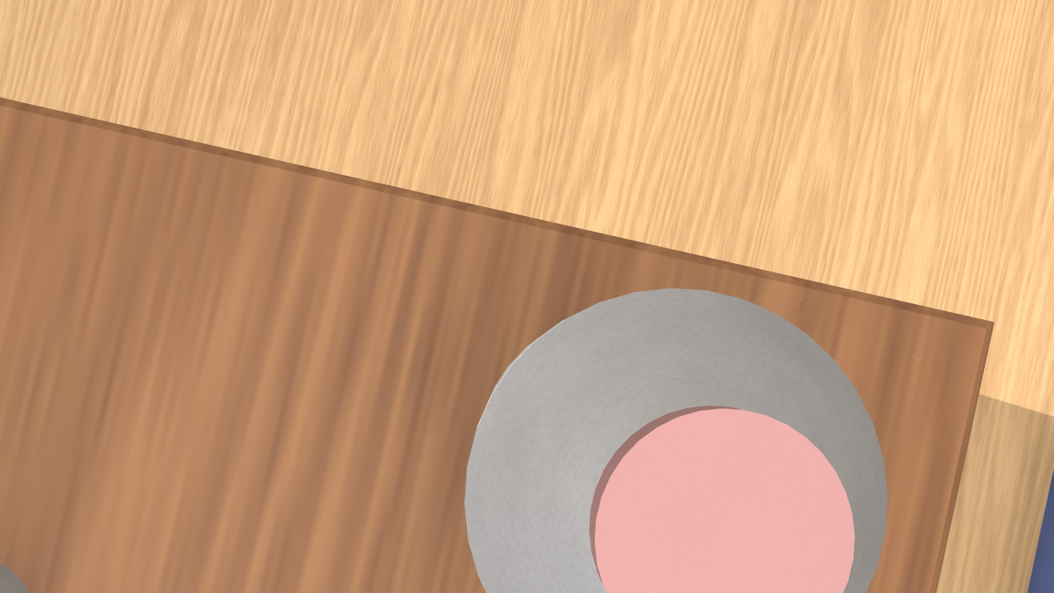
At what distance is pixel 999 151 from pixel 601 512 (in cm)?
102.7

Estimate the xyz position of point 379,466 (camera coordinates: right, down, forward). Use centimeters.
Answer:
(-3.3, 3.8, 38.4)

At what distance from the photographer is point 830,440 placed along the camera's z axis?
23.6 cm

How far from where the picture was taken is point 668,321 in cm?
24.6

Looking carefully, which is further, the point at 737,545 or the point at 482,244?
the point at 482,244

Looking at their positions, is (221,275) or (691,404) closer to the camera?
(691,404)

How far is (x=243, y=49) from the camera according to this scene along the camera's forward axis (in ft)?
3.83

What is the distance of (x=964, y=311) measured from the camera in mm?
1165

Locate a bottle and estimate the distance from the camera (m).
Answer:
[680, 467], 0.199 m

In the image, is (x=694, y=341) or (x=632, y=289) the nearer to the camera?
(x=694, y=341)

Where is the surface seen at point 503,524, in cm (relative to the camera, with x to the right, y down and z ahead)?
(-0.3, 3.2, 24.4)

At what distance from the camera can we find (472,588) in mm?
383

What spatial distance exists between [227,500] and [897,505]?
14.9 cm

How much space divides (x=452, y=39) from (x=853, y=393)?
0.94m

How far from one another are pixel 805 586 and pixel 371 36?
1000 millimetres

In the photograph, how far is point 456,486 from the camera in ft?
1.26

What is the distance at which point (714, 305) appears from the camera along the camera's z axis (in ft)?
0.83

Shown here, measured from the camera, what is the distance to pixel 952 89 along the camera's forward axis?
1.17m
